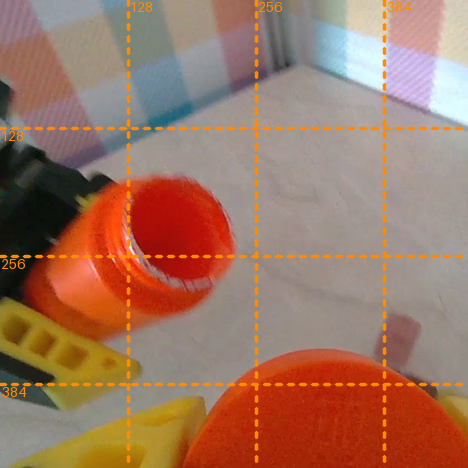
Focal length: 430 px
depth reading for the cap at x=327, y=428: 6.5 cm
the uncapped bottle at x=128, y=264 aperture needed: 4.8 cm
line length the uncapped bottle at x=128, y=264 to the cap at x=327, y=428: 9.0 cm
